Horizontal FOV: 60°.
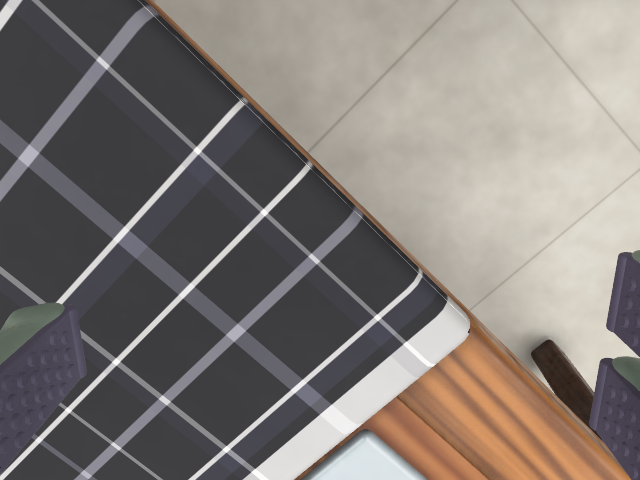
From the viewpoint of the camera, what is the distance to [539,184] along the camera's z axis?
1127 mm

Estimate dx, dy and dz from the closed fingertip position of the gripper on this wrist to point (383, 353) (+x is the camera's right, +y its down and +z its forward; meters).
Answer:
(0.040, 0.056, 0.256)

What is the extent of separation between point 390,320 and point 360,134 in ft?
2.55

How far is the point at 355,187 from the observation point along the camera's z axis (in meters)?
1.14

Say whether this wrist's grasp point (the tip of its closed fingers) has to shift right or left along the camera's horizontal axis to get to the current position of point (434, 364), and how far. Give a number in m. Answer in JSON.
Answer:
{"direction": "right", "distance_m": 0.077}

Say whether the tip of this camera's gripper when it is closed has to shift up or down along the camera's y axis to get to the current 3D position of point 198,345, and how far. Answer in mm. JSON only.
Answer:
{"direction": "down", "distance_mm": 51}

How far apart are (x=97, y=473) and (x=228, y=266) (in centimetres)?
20.6

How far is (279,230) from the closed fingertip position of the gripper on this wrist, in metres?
0.23

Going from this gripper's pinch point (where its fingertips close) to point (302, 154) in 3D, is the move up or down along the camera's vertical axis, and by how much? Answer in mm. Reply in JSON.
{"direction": "up", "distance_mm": 78}

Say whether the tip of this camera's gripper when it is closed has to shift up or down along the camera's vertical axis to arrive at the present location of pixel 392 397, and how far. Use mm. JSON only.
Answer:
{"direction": "down", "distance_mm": 91}

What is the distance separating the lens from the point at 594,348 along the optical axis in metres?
1.24

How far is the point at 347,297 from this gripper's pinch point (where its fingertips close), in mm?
244

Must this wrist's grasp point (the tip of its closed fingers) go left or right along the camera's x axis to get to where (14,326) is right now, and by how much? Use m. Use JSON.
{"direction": "left", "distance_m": 0.068}

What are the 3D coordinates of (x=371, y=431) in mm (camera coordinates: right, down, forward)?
(40, 150, 431)

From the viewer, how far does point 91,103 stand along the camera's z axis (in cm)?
33.6

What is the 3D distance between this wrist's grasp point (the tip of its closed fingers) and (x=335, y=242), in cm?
23.2

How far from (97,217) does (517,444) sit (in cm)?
36.0

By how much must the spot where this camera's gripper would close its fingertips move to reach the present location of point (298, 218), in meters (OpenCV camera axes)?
(-0.018, -0.037, 0.227)

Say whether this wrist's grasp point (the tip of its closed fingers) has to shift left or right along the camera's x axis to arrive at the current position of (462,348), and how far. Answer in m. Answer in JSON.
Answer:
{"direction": "right", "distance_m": 0.103}

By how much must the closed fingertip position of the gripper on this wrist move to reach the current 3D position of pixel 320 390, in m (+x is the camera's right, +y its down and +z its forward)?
(-0.004, 0.085, 0.268)
